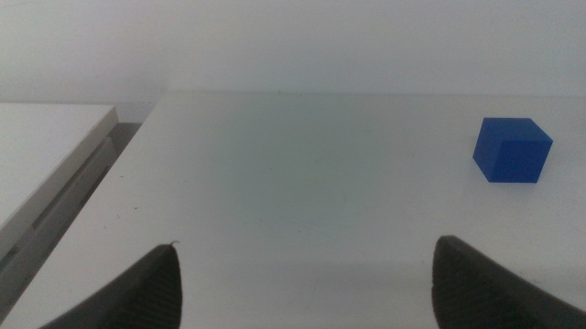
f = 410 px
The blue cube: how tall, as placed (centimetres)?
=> around 5.2 cm
